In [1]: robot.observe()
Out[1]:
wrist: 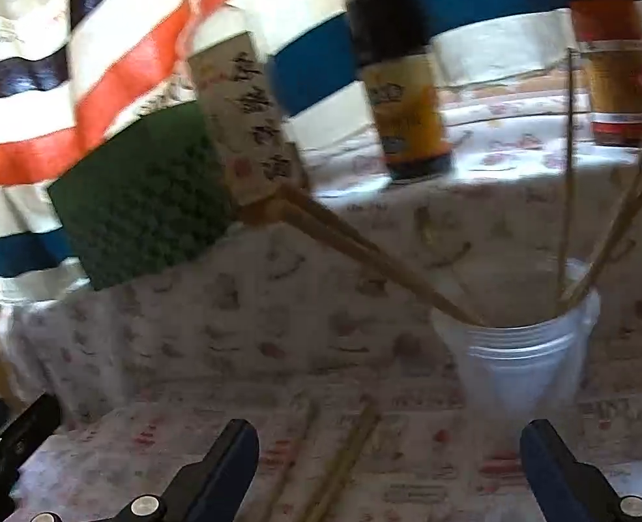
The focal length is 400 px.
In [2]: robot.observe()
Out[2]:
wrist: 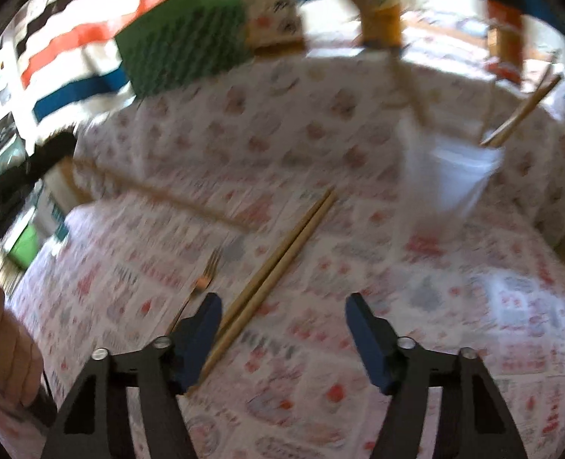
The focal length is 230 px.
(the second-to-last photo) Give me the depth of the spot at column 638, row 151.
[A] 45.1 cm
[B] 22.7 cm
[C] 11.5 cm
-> B
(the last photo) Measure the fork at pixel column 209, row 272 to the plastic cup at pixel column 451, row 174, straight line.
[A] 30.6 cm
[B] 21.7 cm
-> B
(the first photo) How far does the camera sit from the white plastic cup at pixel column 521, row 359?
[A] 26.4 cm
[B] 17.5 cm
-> B
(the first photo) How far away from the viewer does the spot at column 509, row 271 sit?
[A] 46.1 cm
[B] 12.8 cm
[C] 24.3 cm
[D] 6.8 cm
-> C
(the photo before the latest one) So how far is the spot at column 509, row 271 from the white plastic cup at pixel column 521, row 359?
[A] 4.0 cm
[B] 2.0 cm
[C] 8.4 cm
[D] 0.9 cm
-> C
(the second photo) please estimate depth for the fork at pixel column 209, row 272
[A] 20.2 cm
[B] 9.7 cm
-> A
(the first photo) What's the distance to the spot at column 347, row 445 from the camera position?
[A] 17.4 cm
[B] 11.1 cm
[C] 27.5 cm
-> C
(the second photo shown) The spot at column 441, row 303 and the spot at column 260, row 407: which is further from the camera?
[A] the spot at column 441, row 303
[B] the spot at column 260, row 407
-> A
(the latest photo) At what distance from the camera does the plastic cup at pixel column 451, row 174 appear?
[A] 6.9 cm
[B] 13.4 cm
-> B
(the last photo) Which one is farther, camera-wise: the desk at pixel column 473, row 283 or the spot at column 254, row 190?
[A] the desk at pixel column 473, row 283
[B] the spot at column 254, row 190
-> B
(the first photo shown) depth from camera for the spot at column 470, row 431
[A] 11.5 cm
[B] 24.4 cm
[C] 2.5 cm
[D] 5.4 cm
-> B
